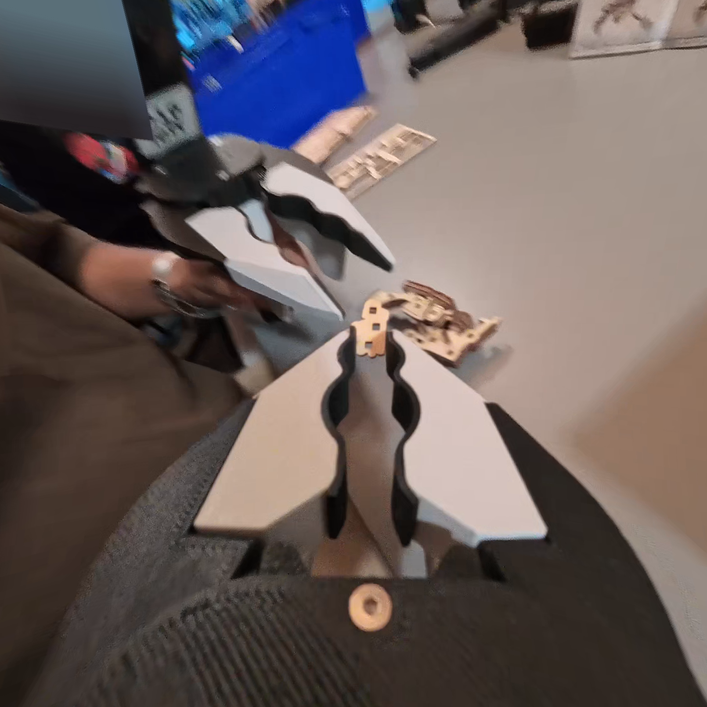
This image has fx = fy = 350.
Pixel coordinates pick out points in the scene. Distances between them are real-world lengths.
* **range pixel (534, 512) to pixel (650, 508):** 11 cm
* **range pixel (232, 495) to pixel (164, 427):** 23 cm
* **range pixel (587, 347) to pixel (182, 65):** 26 cm
